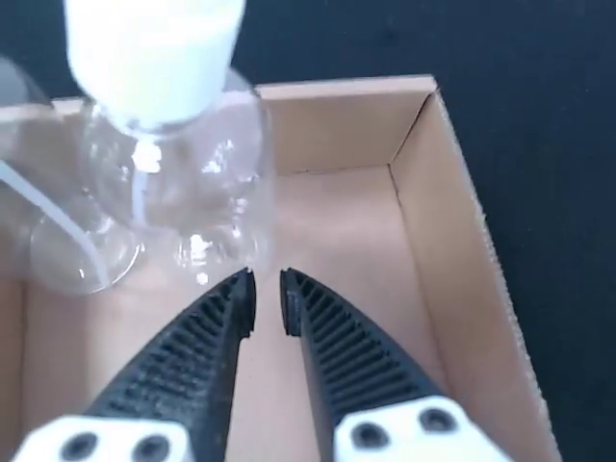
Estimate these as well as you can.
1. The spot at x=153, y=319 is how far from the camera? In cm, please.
16.2
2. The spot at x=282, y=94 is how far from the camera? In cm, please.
15.0
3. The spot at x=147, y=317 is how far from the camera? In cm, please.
16.2
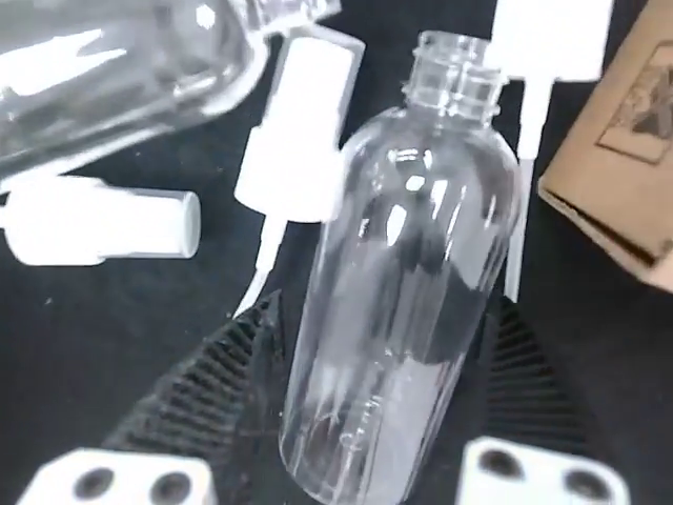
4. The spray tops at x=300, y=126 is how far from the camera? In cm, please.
11.2
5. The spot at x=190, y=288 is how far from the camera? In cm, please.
14.2
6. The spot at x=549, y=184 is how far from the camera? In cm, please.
12.5
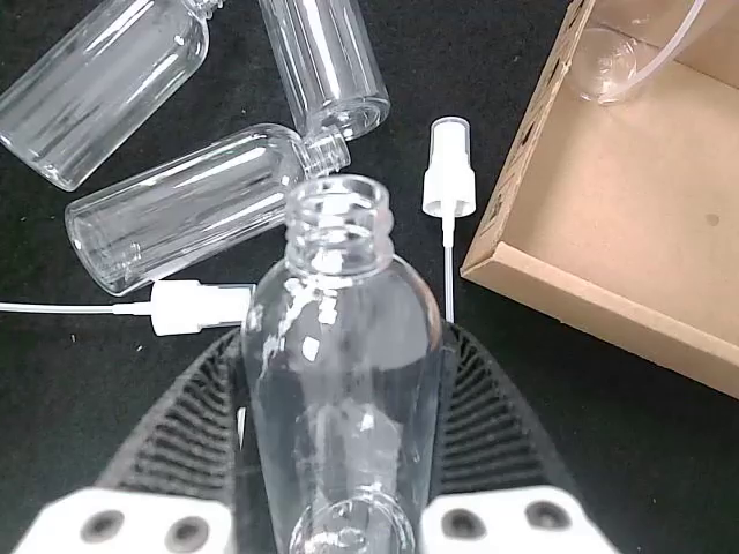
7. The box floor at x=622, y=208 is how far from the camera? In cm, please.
24.7
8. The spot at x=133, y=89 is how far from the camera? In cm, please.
21.9
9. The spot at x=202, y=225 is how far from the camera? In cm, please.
21.8
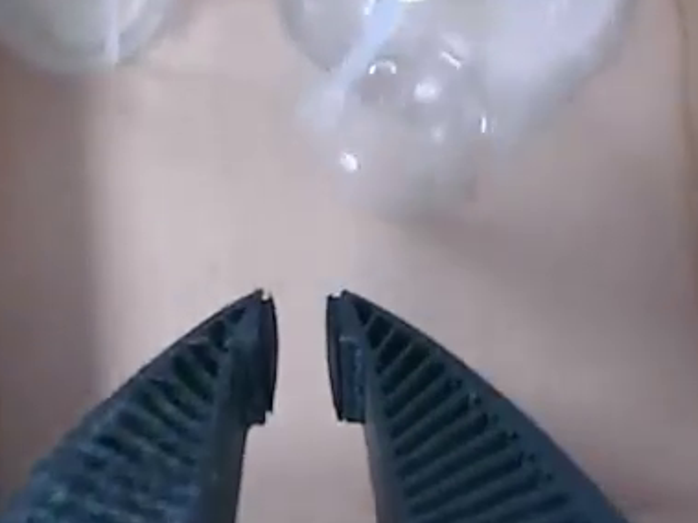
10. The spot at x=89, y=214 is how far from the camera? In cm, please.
17.0
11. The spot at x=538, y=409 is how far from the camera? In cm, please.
17.0
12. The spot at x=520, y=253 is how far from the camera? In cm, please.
17.1
